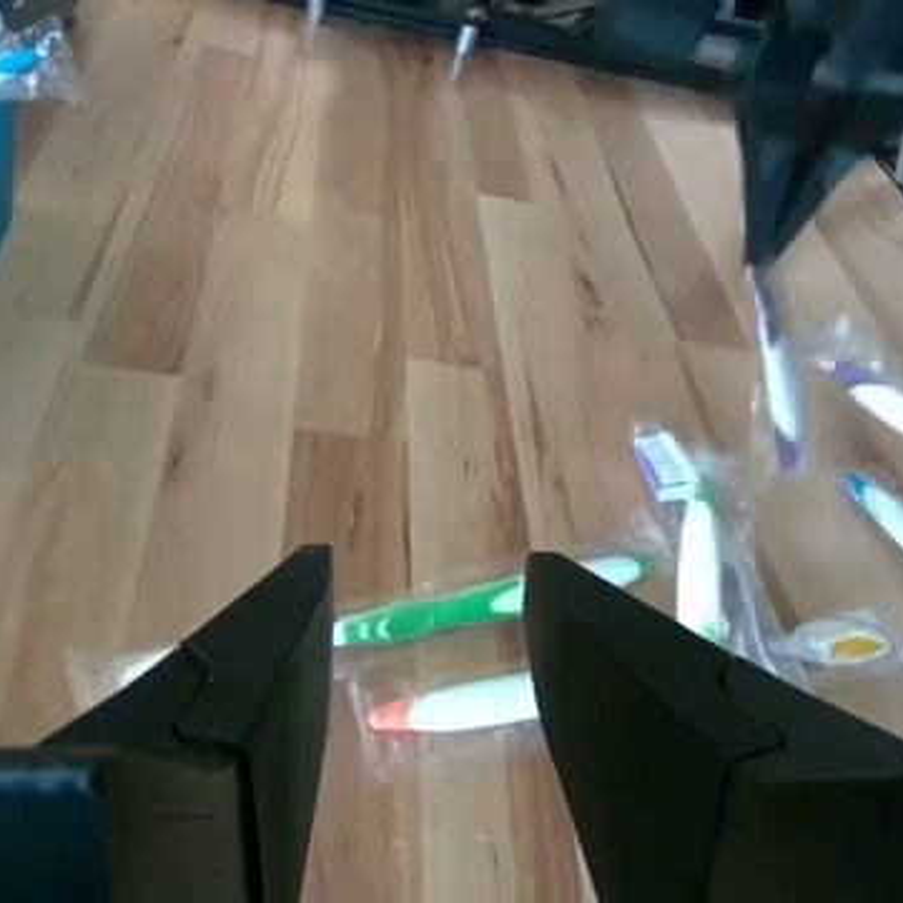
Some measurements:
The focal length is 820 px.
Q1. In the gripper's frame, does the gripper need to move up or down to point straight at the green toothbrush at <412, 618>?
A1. Down

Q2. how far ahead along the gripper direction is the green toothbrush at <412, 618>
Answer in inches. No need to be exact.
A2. Approximately 5 inches

